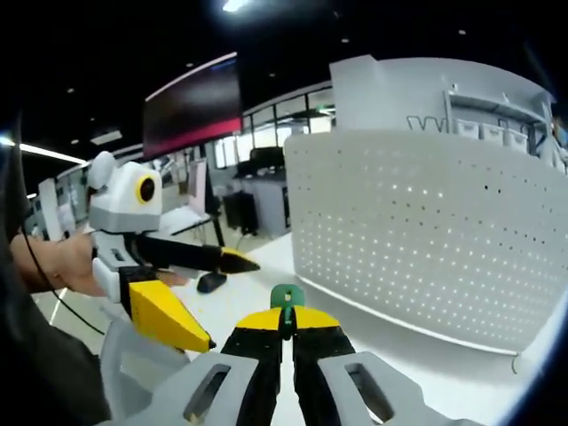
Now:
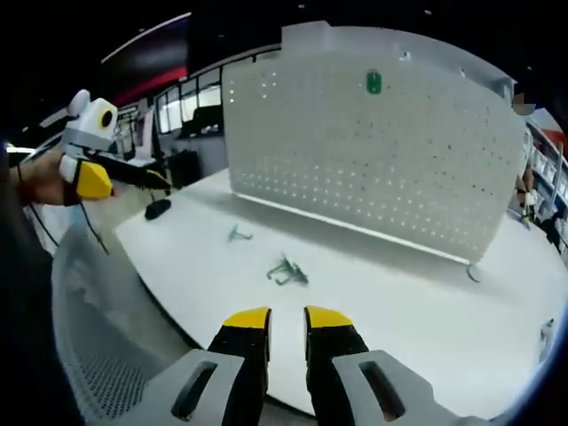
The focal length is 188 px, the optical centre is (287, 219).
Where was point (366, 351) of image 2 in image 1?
on the gripper
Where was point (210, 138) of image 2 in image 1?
[267, 181]
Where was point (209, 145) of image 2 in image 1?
[267, 189]
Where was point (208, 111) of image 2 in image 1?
[264, 152]
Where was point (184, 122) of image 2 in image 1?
[240, 162]
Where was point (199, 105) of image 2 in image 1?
[255, 145]
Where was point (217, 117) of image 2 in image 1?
[274, 159]
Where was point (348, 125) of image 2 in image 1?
[438, 233]
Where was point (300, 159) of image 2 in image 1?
[378, 262]
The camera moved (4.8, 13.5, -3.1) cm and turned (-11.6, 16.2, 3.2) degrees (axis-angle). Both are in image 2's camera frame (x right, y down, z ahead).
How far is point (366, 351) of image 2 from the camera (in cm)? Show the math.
Same point in image 1: it moves with the camera, so can't triangulate
Estimated depth ≈ 5.8 cm
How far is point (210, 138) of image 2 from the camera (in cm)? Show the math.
Same point in image 1: (267, 181)
Lens distortion: too large to triangulate
Estimated depth ≈ 212.1 cm
